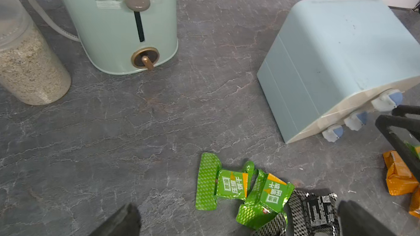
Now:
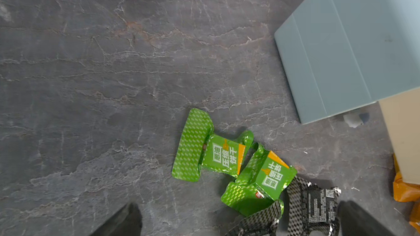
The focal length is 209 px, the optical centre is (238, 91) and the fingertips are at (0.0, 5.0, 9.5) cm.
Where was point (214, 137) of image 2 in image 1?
[222, 171]
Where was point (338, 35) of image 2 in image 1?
[296, 74]
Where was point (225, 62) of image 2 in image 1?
[223, 110]
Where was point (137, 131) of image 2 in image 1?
[165, 179]
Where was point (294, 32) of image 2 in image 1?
[269, 74]
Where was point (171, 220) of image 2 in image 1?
out of view
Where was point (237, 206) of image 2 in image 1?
[251, 223]
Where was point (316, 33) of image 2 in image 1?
[283, 75]
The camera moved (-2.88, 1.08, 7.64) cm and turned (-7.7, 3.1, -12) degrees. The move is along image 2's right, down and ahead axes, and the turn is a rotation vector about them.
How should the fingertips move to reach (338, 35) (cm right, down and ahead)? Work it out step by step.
Same point in image 1: (296, 74)
Lens distortion: small
With the camera's turn undone = (296, 74) rotated by (7.7, -3.1, 12) degrees = (290, 57)
Parallax in x = 290 − 338 = -48 px
Pixels from centre = 290 − 238 = 52 px
Depth = (focal length × move right − pixels from centre × move ahead) ÷ parallax = (209 × (-2.88) − 52 × 7.64) ÷ (-48) = (-601.92 − 397.28) ÷ (-48) = -999.2 ÷ (-48) = 20.8 cm
Right of the camera ≈ 10.0 cm
Down from the camera ≈ -5.3 cm
From the fingertips = (right, down, depth) − fingertips = (10.0, -5.3, 20.8) − (0.0, 5.0, 9.5) = (10.0, -10.3, 11.3) cm
Between the fingers? no
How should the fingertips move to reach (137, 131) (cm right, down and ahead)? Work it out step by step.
Same point in image 1: (165, 179)
Lens distortion: small
With the camera's turn undone = (165, 179) rotated by (7.7, -3.1, 12) degrees = (142, 132)
Parallax in x = 142 − 137 = 5 px, too small to triangulate
Depth by eye ≈ 20.9 cm
Right of the camera ≈ -10.1 cm
Down from the camera ≈ 3.7 cm
From the fingertips = (right, down, depth) − fingertips = (-10.1, 3.7, 20.9) − (0.0, 5.0, 9.5) = (-10.1, -1.3, 11.4) cm
Between the fingers? no
